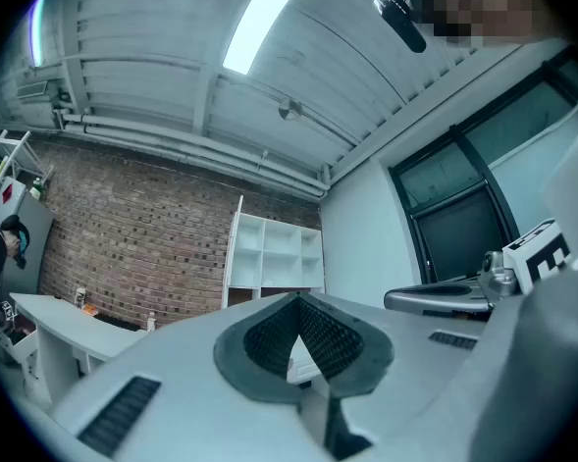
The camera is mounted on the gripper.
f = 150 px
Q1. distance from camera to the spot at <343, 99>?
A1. 110.3 cm

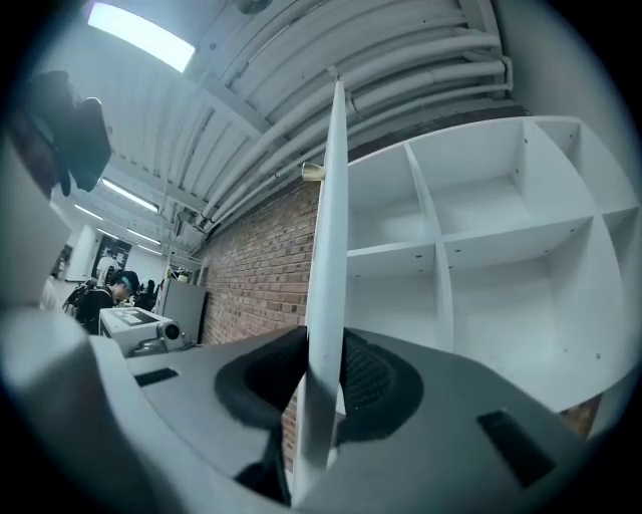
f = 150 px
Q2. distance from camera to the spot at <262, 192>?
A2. 144.4 cm

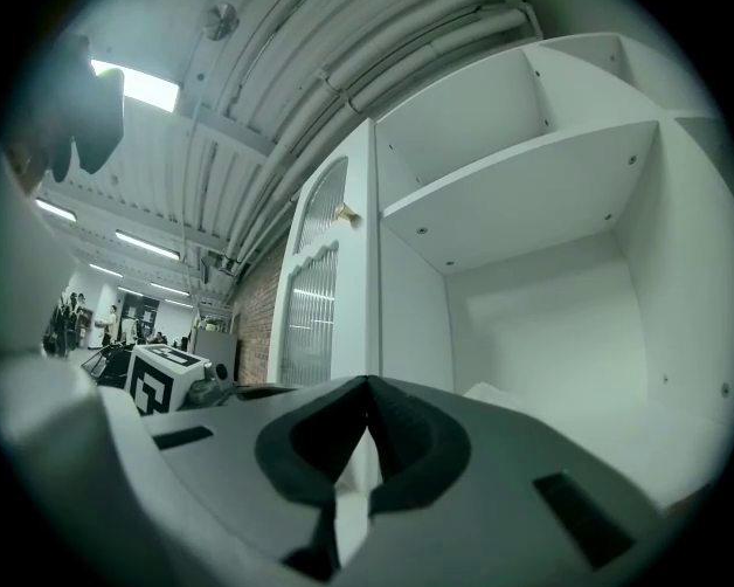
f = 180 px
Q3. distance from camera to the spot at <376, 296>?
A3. 18.3 cm

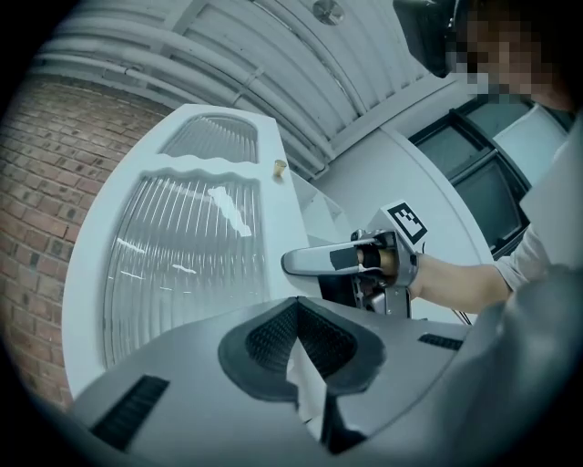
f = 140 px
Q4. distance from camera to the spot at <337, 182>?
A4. 138.3 cm

